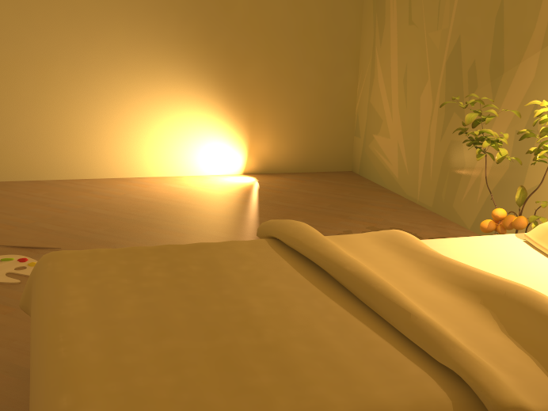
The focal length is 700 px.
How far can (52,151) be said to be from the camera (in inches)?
186

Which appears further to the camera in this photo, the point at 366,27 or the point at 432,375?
the point at 366,27

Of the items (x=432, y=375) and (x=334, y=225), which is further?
(x=334, y=225)

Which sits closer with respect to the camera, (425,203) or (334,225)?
(334,225)

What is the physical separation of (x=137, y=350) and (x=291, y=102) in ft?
12.7

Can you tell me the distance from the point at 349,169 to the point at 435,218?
135 cm

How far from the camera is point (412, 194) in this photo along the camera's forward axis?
461cm

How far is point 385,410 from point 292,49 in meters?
4.07

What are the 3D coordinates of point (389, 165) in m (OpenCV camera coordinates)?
(0.80, -0.28, 4.90)

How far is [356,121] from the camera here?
17.6 feet

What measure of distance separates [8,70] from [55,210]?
1.09 metres

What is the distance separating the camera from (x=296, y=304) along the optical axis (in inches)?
69.4

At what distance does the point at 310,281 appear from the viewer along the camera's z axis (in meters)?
1.92

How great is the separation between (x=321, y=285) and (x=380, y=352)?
0.40 metres

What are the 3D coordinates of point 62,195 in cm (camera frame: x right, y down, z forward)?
(-132, -6, 438)

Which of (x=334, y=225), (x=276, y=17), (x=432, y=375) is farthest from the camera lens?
(x=276, y=17)

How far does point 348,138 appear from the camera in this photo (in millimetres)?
5406

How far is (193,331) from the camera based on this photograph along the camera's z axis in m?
1.59

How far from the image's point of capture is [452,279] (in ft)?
6.30

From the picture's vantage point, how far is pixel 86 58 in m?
4.65

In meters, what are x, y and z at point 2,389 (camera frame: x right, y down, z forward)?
(-0.82, 0.56, 2.13)

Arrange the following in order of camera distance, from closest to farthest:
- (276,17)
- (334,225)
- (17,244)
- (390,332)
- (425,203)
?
(390,332) < (17,244) < (334,225) < (425,203) < (276,17)

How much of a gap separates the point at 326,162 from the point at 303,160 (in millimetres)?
193
